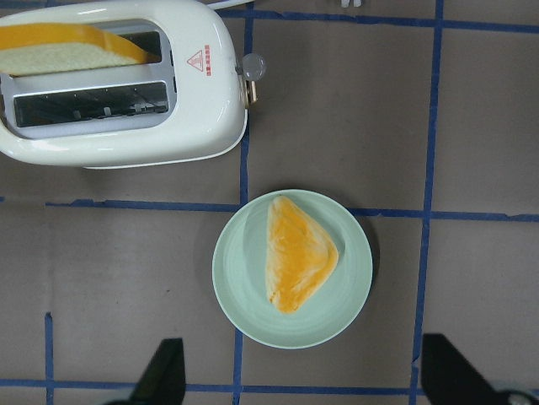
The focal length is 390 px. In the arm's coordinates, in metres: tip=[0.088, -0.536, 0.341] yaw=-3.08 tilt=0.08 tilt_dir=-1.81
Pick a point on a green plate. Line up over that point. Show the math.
Green plate: pixel (338, 303)
Where the gripper would land: (277, 247)
Offset right in the image ≈ 0.078 m
Offset up in the image ≈ -0.079 m
Image right, in the arm's axes = (cos(yaw), sin(yaw)) = (cos(-3.08), sin(-3.08)) = (-0.998, -0.062)
Image up, in the arm's axes = (-sin(yaw), cos(yaw)) = (0.062, -0.998)
Move = offset right × image right + offset up × image up = 0.078 × (-0.998, -0.062) + (-0.079) × (0.062, -0.998) = (-0.083, 0.074) m
Target = tip + move = (0.088, -0.536) + (-0.083, 0.074) = (0.005, -0.462) m
Length of the move = √((-0.083)² + 0.074²) = 0.111 m
Lined up already (within 0.02 m)? 0.111 ≥ 0.02, so no
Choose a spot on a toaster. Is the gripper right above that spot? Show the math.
Toaster: pixel (177, 109)
Where the gripper would land: (277, 247)
Offset right in the image ≈ -0.087 m
Offset up in the image ≈ 0.137 m
Image right, in the arm's axes = (cos(yaw), sin(yaw)) = (cos(-3.08), sin(-3.08)) = (-0.998, -0.062)
Image up, in the arm's axes = (-sin(yaw), cos(yaw)) = (0.062, -0.998)
Move = offset right × image right + offset up × image up = -0.087 × (-0.998, -0.062) + 0.137 × (0.062, -0.998) = (0.095, -0.131) m
Target = tip + move = (0.088, -0.536) + (0.095, -0.131) = (0.183, -0.667) m
Length of the move = √(0.095² + (-0.131)²) = 0.162 m
Lined up (within 0.02 m)? 0.162 ≥ 0.02, so no
